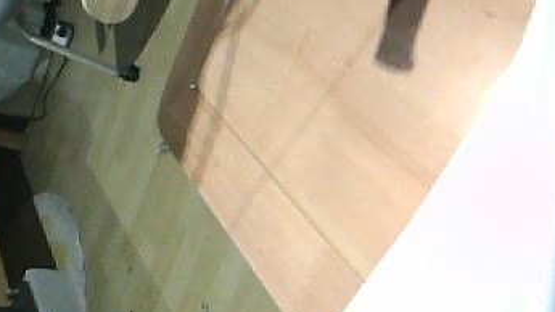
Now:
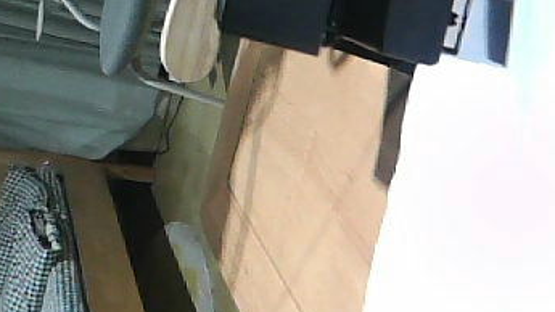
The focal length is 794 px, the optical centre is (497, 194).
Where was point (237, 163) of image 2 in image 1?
[208, 64]
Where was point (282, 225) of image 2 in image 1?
[263, 116]
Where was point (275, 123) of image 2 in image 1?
[259, 23]
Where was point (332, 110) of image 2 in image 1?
[328, 5]
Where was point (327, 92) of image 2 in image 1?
out of view
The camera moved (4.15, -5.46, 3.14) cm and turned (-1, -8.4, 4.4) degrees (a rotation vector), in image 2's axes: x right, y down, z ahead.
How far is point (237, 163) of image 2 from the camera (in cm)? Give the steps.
In image 1: (208, 64)
Lens distortion: small
With the camera's turn undone = (208, 64) rotated by (1, 8.4, -4.4) degrees = (324, 73)
Parallax in y = 73 − 163 = -90 px
Pixels from centre = 73 − 194 = -121 px
Depth = (focal length × move down − pixels from centre × move ahead) ÷ parallax = (794 × (-5.46) − (-121) × 3.14) ÷ (-90) = (-4335.24 − (-379.94)) ÷ (-90) = -3955.3 ÷ (-90) = 43.9 cm
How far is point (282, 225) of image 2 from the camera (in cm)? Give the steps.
In image 1: (263, 116)
Lens distortion: small
With the camera's turn undone = (263, 116) rotated by (1, 8.4, -4.4) degrees = (379, 118)
Parallax in y = 118 − 225 = -107 px
Pixels from centre = 118 − 194 = -76 px
Depth = (focal length × move down − pixels from centre × move ahead) ÷ parallax = (794 × (-5.46) − (-76) × 3.14) ÷ (-107) = (-4335.24 − (-238.64)) ÷ (-107) = -4096.6 ÷ (-107) = 38.3 cm
